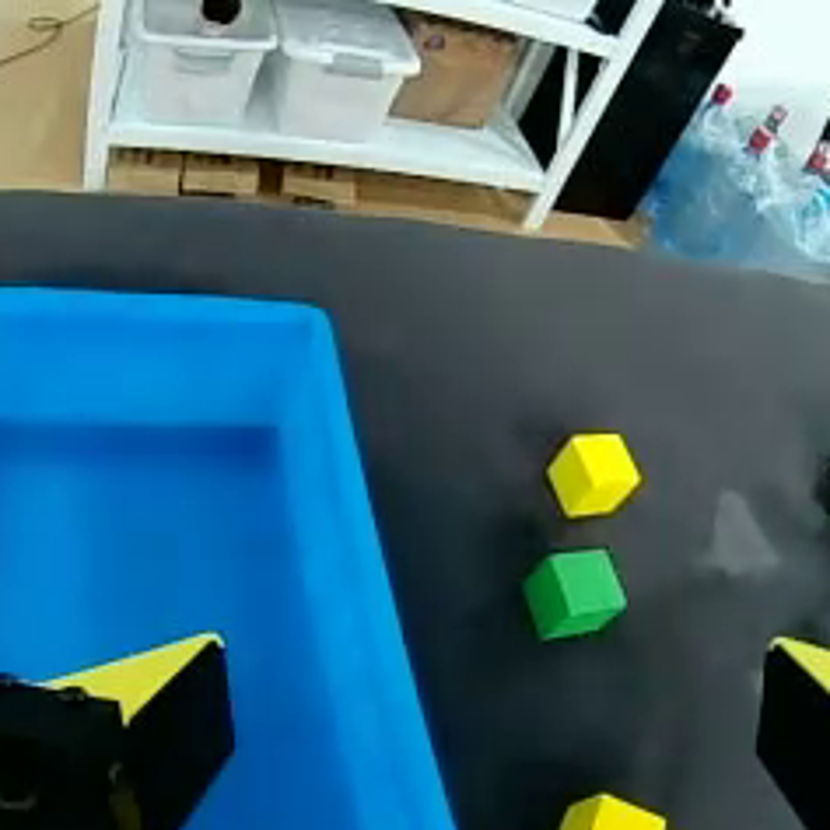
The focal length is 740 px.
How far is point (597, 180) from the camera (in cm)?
200.6
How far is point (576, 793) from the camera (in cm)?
26.9
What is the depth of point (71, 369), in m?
0.263
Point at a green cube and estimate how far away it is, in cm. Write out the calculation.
Location: (572, 593)
Endpoints: (529, 607), (619, 578)
Span in pixels = sqrt((619 - 529)^2 + (607 - 578)^2) = 95 px
Physical span: about 4.1 cm
Distance from the camera = focal length * physical span / span in pixels = 740 * 4.1 / 95 = 31.9 cm
